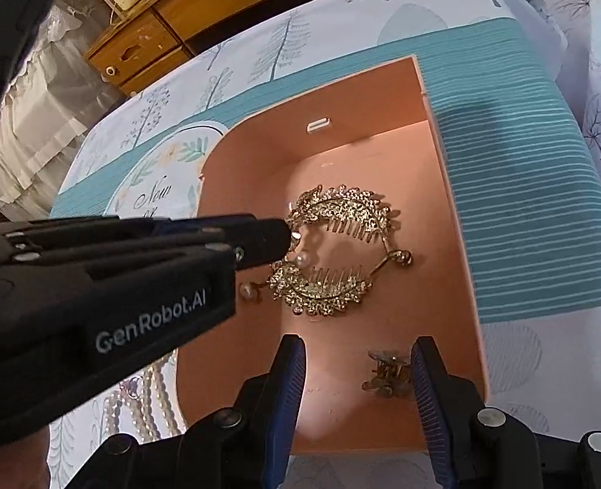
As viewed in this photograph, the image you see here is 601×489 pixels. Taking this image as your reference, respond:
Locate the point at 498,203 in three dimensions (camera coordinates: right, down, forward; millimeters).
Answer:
(95, -21, 162)

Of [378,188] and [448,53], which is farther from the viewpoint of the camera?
[448,53]

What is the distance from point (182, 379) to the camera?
15.5cm

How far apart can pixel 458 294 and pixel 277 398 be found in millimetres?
101

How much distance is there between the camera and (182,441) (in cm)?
7.1

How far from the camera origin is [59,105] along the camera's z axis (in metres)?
1.033

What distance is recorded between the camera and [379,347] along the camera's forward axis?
159 mm

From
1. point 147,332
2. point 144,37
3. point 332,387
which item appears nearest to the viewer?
point 147,332

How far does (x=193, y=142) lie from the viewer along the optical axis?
0.340 meters

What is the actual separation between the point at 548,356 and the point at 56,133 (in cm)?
155.1

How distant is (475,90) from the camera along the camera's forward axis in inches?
7.90

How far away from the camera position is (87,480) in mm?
56

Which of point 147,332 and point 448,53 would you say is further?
point 448,53

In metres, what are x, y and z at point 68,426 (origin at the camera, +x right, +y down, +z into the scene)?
(-0.223, 0.162, 0.265)

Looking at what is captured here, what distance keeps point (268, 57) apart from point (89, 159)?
0.350 metres

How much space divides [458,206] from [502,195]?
0.91 inches

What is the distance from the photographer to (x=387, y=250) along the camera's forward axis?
6.95 inches

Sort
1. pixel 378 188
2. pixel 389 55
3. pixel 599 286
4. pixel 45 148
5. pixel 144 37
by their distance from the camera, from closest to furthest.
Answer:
pixel 599 286 → pixel 378 188 → pixel 389 55 → pixel 144 37 → pixel 45 148

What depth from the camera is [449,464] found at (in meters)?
0.062

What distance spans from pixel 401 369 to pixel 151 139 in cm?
38.1

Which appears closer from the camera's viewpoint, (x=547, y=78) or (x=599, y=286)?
(x=599, y=286)

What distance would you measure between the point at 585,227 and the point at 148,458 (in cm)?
18.5

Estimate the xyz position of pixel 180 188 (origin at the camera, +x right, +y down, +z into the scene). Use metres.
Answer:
(-0.105, -0.048, 0.310)
